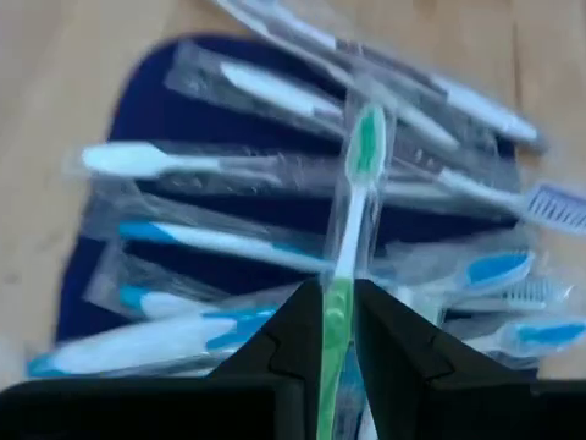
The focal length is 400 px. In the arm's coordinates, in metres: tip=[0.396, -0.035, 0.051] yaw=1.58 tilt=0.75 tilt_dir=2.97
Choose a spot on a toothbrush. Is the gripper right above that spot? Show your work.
Toothbrush: pixel (153, 342)
Where the gripper would land: (302, 321)
Offset right in the picture ~ -0.054 m
Offset up in the picture ~ -0.011 m
Picture right, in the arm's axes = (cos(yaw), sin(yaw)) = (cos(1.58), sin(1.58)) = (-0.009, 1.000)
Picture up, in the arm's axes = (-sin(yaw), cos(yaw)) = (-1.000, -0.009)
Move = offset right * picture right + offset up * picture up = -0.054 * (-0.009, 1.000) + (-0.011) * (-1.000, -0.009) = (0.011, -0.054) m
Target = tip + move = (0.396, -0.035) + (0.011, -0.054) = (0.407, -0.089) m
Length of the move = sqrt(0.011**2 + (-0.054)**2) = 0.055 m
Lined up (within 0.02 m)? 0.055 >= 0.02, so no
